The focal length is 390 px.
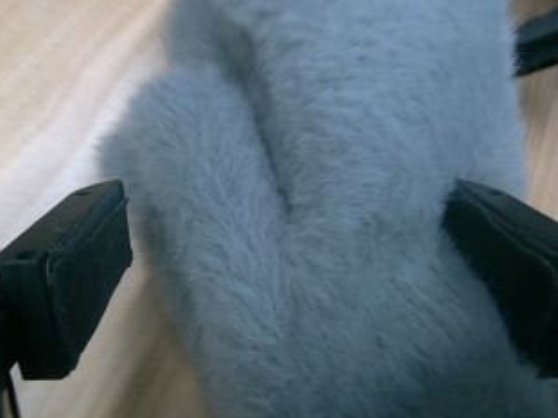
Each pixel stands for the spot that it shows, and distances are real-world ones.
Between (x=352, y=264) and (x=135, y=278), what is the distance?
0.059m

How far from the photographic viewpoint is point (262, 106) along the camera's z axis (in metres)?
0.110

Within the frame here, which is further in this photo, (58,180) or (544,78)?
(544,78)

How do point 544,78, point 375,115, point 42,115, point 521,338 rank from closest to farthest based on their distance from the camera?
point 521,338 → point 375,115 → point 42,115 → point 544,78

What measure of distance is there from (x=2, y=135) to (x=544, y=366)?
0.155 m

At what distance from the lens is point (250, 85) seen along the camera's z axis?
116 millimetres

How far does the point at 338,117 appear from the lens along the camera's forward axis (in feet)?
0.333

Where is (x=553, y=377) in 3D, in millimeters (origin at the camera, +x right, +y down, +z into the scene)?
(51, 32, 76)

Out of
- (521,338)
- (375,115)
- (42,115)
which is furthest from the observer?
(42,115)

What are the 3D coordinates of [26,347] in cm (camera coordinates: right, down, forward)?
(-4.5, 2.5, 6.6)

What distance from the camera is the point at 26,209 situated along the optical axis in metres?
0.114

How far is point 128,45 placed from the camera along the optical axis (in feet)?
0.466

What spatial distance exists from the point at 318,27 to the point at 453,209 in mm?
59

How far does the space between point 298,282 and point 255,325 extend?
0.58 inches

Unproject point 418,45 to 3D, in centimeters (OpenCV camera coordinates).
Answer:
(3.7, -4.3, 10.5)

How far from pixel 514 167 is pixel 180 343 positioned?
10.6 centimetres

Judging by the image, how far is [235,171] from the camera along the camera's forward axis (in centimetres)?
10.5

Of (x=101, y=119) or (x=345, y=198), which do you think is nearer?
(x=345, y=198)

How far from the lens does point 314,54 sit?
0.343ft

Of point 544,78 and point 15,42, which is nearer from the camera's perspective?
point 15,42

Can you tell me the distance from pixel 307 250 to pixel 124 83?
9.2 centimetres

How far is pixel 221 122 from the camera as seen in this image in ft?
0.367

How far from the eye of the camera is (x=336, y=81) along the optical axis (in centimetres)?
10.3
